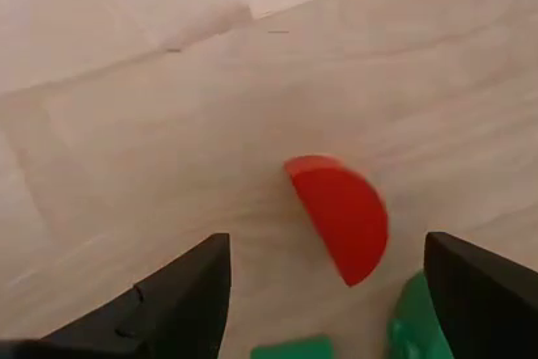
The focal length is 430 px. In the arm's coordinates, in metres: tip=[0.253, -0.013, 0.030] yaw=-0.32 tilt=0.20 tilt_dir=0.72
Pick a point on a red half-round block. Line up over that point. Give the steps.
Red half-round block: at (339, 215)
Where the gripper would land: (302, 216)
Error right in the image ≈ 0.006 m
Error up in the image ≈ 0.008 m
Image right, in the arm's axes = (cos(yaw), sin(yaw)) = (cos(-0.32), sin(-0.32)) = (0.949, -0.315)
Image up, in the arm's axes = (-sin(yaw), cos(yaw)) = (0.315, 0.949)
Move = error right × image right + error up × image up = 0.006 × (0.949, -0.315) + 0.008 × (0.315, 0.949) = (0.008, 0.006) m
Target = tip + move = (0.253, -0.013) + (0.008, 0.006) = (0.261, -0.007) m
Length of the move = √(0.008² + 0.006²) = 0.010 m
Lined up before the move (within 0.02 m)? 0.010 < 0.02, so yes
